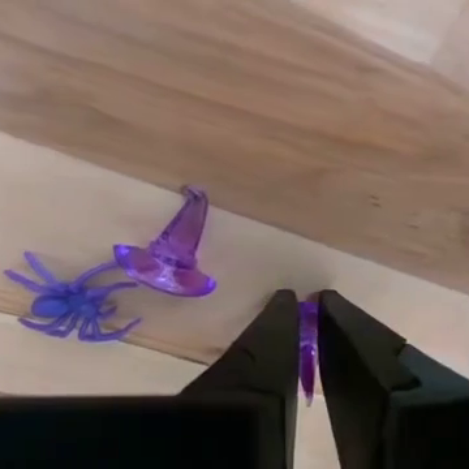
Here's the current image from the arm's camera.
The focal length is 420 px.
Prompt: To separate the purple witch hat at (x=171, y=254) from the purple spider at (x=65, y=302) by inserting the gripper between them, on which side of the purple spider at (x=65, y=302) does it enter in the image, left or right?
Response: right

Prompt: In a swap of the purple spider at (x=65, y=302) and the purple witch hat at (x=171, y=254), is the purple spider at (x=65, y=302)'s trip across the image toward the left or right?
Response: right

